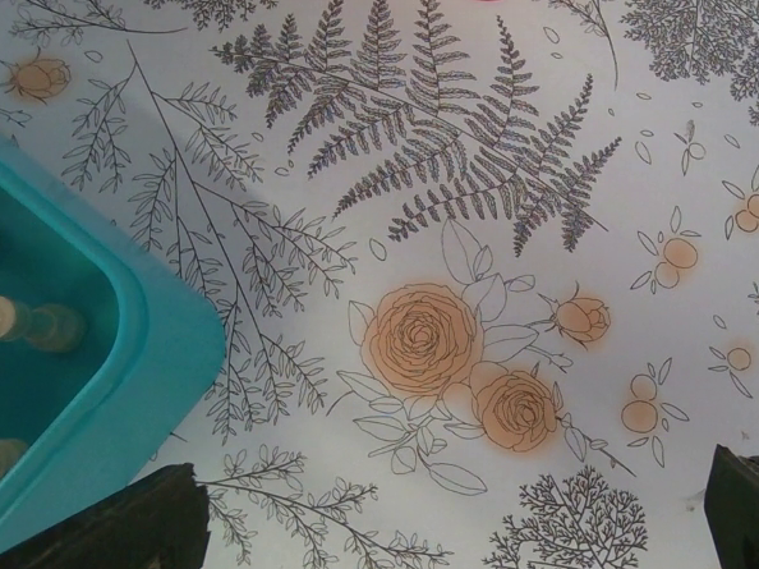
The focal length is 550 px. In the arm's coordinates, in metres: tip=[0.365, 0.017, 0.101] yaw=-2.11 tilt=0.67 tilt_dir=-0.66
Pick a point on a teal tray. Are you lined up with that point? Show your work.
Teal tray: at (95, 402)
Spot straight below the gripper: (446, 460)
Offset right in the image ≈ -0.087 m
Offset up in the image ≈ 0.017 m
Image right, in the arm's axes = (cos(yaw), sin(yaw)) = (cos(-2.11), sin(-2.11)) = (-0.513, -0.858)
Image up, in the arm's axes = (-sin(yaw), cos(yaw)) = (0.858, -0.513)
Move = offset right × image right + offset up × image up = -0.087 × (-0.513, -0.858) + 0.017 × (0.858, -0.513) = (0.059, 0.066) m
New position = tip + move = (0.365, 0.017) + (0.059, 0.066) = (0.424, 0.083) m
Length of the move = √(0.059² + 0.066²) = 0.089 m
Lined up (within 0.02 m)? 0.089 ≥ 0.02, so no
